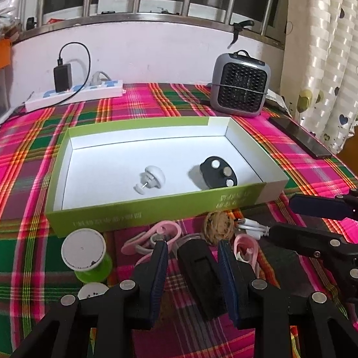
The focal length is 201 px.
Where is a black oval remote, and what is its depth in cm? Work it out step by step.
Location: (218, 175)
Endpoints: (203, 179), (231, 168)
Span in pixels = sqrt((231 - 203)^2 + (179 - 168)^2) = 30 px
Real span ≈ 3.3 cm
Depth = focal length * real span / span in pixels = 201 * 3.3 / 30 = 22.1 cm
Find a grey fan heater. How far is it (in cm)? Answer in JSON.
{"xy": [239, 84], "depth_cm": 35.3}
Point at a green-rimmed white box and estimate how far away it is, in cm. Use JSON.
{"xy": [113, 216], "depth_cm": 15.3}
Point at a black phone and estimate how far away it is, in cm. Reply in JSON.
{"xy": [299, 133], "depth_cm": 39.4}
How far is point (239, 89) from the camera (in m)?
0.36
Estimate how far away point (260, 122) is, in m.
0.41
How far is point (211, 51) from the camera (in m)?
0.50
